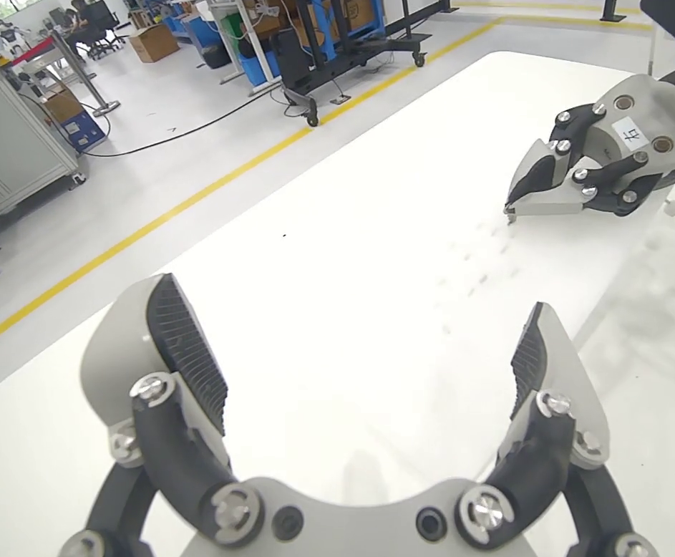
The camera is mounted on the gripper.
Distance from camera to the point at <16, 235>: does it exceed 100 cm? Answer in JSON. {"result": true}
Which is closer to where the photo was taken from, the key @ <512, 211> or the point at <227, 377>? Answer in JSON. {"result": "key @ <512, 211>"}
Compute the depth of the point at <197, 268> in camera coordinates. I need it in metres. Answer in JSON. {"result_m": 0.431}
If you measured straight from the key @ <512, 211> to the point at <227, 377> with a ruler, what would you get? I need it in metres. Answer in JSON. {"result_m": 0.282}
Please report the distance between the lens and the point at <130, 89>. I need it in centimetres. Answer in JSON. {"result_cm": 414.6}
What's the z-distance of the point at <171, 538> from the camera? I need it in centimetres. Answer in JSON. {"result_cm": 24.6}
